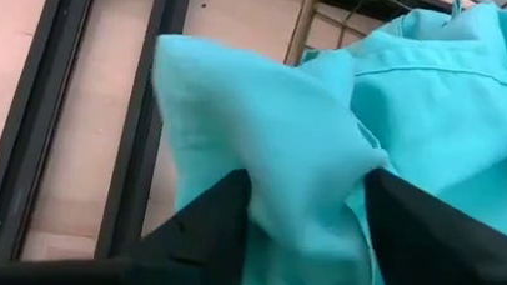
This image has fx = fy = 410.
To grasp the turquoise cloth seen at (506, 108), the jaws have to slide right.
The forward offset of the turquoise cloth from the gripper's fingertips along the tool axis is 2.0 inches.
